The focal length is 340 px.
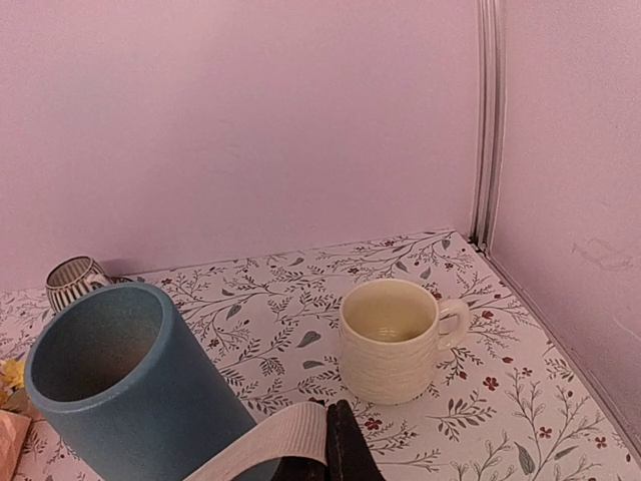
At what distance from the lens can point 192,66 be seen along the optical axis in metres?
0.400

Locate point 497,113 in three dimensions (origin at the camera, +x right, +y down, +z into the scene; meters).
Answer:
(0.271, -0.193, 0.458)

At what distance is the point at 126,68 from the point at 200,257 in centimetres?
32.0

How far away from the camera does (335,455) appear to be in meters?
0.065

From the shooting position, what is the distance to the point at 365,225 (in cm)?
55.3

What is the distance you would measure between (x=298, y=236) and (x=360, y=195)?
117mm

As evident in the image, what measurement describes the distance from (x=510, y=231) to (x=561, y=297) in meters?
0.150

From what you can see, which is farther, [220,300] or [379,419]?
[220,300]

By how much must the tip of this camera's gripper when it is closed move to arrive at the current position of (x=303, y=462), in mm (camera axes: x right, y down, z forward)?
(-5, -5, -32)

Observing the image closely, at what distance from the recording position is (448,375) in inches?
12.45

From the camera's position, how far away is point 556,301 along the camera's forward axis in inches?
15.64

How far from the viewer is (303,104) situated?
17.63 inches

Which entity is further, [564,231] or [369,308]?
[564,231]

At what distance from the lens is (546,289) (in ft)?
1.375

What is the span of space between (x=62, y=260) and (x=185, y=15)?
0.473 metres

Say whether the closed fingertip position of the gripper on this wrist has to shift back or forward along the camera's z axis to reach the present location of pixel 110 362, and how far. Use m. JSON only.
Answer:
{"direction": "forward", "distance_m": 0.038}

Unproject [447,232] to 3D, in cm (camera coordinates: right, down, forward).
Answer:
(21.5, -0.9, 56.2)

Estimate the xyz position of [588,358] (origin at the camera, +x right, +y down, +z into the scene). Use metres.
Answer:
(0.342, 0.154, 0.327)

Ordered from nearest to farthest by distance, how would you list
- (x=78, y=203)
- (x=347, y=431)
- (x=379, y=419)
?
(x=347, y=431) → (x=379, y=419) → (x=78, y=203)

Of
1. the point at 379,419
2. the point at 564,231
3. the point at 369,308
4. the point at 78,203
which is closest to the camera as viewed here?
the point at 379,419

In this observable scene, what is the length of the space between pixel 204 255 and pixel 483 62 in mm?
538

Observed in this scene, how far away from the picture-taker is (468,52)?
43.1cm

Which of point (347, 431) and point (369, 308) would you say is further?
point (369, 308)

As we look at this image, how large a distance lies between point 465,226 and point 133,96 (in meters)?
0.582

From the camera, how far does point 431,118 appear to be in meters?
0.478

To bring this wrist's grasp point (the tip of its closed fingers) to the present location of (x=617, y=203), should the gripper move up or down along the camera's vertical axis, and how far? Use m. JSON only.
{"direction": "up", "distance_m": 0.089}

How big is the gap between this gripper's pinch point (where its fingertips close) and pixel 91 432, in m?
0.077
